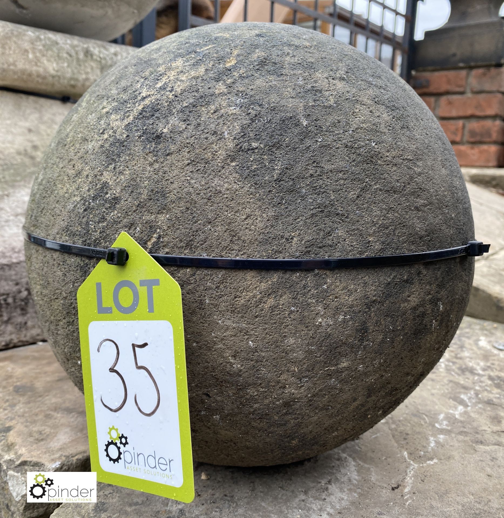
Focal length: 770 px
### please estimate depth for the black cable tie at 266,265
43.2 centimetres

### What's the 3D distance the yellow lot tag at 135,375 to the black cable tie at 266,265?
10.0 centimetres

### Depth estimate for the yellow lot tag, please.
44.6 centimetres

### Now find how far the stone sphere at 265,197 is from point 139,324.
10.2 centimetres

